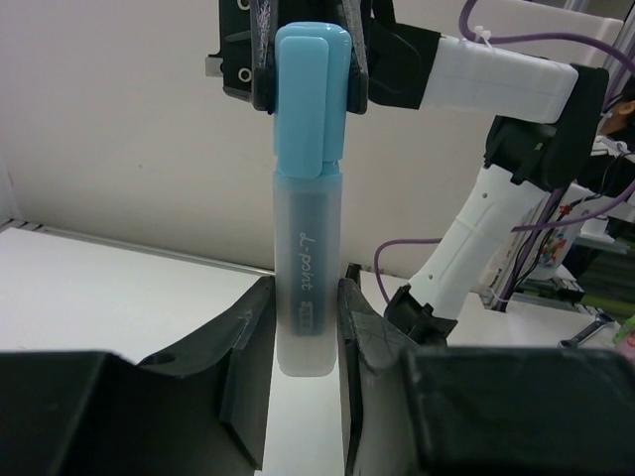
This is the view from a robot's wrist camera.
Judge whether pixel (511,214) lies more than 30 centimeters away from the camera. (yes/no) Yes.
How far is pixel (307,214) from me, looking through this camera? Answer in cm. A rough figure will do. 13 centimeters.
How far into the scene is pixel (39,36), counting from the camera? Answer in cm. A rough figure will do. 65 centimeters.
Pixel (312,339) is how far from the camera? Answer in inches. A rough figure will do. 6 inches.
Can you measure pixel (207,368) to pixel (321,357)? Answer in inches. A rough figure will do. 4 inches.
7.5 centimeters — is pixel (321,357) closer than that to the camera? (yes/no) No.
